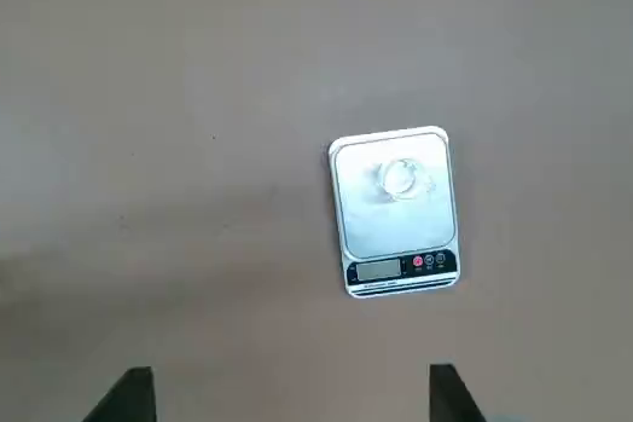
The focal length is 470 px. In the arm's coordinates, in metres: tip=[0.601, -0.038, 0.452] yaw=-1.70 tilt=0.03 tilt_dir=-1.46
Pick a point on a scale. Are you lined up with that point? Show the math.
Scale: pixel (394, 192)
Going straight down, the gripper lands at: (306, 209)
Error right in the image ≈ 0.106 m
Error up in the image ≈ 0.023 m
Image right, in the arm's axes = (cos(yaw), sin(yaw)) = (cos(-1.70), sin(-1.70)) = (-0.129, -0.992)
Image up, in the arm's axes = (-sin(yaw), cos(yaw)) = (0.992, -0.129)
Move = error right × image right + error up × image up = 0.106 × (-0.129, -0.992) + 0.023 × (0.992, -0.129) = (0.009, -0.108) m
Goal = tip + move = (0.601, -0.038) + (0.009, -0.108) = (0.610, -0.146) m
Length of the move = √(0.009² + (-0.108)²) = 0.108 m
Lined up (within 0.02 m)? 0.108 ≥ 0.02, so no
